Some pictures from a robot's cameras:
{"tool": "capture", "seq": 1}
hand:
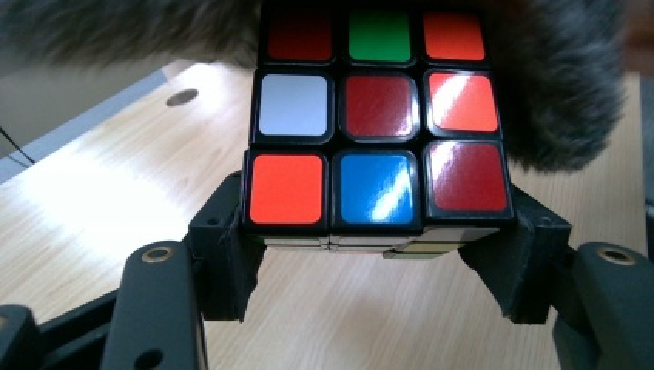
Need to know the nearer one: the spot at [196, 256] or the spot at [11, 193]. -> the spot at [196, 256]
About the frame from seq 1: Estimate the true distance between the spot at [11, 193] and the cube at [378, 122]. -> roughly 48.2 cm
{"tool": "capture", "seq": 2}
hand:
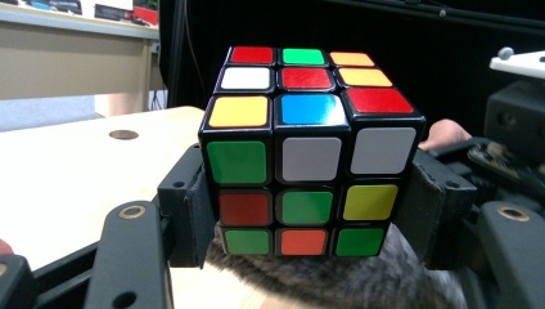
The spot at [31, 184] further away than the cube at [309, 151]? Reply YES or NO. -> YES
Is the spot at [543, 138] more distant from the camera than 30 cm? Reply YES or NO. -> NO
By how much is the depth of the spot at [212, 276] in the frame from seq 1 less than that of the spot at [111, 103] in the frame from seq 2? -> 170.4 cm
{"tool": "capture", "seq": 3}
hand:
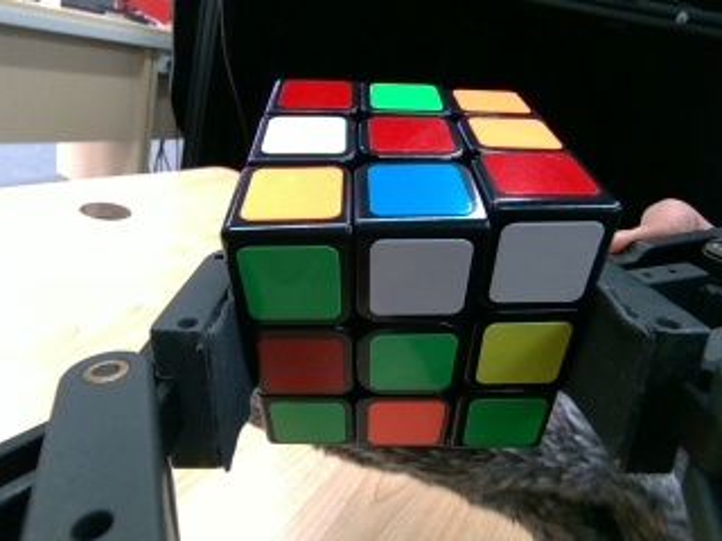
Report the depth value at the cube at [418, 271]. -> roughly 7.7 cm
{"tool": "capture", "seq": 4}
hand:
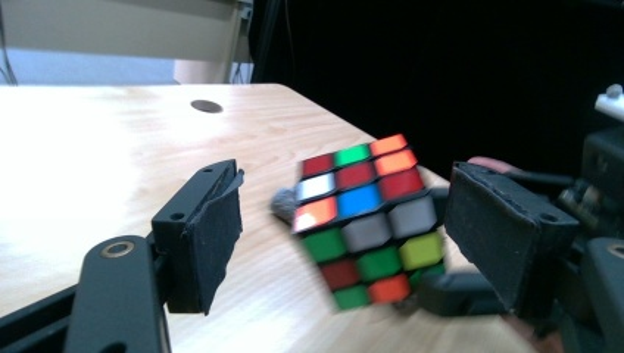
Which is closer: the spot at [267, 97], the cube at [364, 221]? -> the cube at [364, 221]
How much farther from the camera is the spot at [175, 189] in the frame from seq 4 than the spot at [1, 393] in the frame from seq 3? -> 5.8 cm
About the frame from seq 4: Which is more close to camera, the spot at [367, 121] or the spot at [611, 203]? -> the spot at [611, 203]
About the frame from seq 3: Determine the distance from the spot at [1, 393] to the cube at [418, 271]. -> roughly 28.2 cm
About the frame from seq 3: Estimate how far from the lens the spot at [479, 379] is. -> roughly 9.0 cm
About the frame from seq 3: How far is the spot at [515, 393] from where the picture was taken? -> roughly 9.1 cm
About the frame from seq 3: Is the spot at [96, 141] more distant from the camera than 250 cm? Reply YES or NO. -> NO
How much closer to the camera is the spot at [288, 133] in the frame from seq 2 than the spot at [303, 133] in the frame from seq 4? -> 45.4 cm
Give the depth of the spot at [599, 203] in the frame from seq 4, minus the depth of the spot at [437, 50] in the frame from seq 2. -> -86.1 cm
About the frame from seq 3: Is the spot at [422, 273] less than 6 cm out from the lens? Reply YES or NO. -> NO
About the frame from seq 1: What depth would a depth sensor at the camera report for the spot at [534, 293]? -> roughly 7.5 cm
